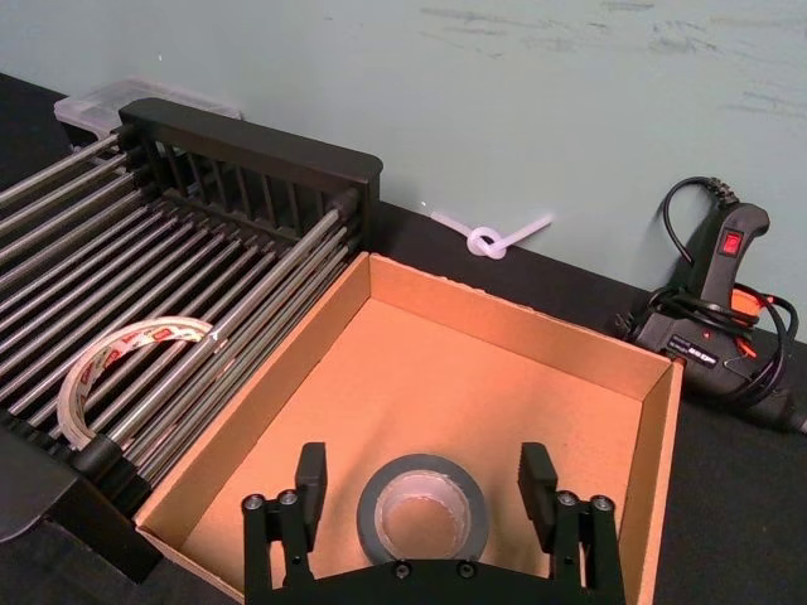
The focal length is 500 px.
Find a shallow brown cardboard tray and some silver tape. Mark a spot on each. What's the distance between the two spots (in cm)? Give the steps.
Shallow brown cardboard tray: at (407, 362), depth ≈ 31.2 cm
Silver tape: at (419, 475), depth ≈ 24.5 cm
Gap across the image ≈ 4.9 cm
Depth gap = 31.2 - 24.5 = 6.7 cm
Distance = sqrt(gap across the image^2 + depth gap^2) = sqrt(4.9^2 + 6.7^2) = 8.3 cm
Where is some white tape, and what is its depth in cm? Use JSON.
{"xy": [110, 347], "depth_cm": 29.0}
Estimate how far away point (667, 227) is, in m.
0.316
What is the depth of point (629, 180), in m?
0.314
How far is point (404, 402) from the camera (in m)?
0.291
